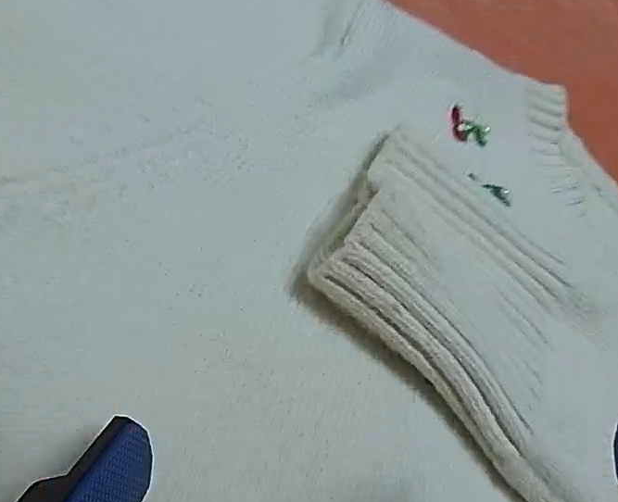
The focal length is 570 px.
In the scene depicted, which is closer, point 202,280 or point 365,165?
point 202,280

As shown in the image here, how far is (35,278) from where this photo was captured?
13.1 cm

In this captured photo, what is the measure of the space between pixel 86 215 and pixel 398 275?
97mm

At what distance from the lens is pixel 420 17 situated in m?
0.282

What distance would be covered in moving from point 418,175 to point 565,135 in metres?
0.127

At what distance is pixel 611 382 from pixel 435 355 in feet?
0.325

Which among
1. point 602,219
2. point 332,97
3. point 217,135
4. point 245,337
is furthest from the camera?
point 602,219

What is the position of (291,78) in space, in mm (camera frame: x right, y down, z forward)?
(-7, -64, 206)

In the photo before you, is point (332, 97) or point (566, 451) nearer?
point (566, 451)

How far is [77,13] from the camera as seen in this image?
17.1 centimetres

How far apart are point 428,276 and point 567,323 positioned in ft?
0.246

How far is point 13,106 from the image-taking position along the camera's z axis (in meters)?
0.146

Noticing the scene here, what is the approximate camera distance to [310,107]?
0.204 meters

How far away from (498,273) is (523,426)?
0.060 metres

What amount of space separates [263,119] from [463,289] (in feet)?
0.298

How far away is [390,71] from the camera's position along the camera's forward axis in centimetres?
23.2

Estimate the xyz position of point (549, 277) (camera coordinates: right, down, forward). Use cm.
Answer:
(9.9, 1.1, 22.2)

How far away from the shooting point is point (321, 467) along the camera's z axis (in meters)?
0.146

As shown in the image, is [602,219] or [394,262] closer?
[394,262]

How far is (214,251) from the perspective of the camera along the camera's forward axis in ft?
0.526

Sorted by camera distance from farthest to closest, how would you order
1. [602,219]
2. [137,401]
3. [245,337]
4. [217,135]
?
[602,219]
[217,135]
[245,337]
[137,401]

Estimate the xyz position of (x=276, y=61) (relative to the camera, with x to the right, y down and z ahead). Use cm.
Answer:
(-1.3, -7.1, 20.7)

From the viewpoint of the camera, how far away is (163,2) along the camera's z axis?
19.3cm
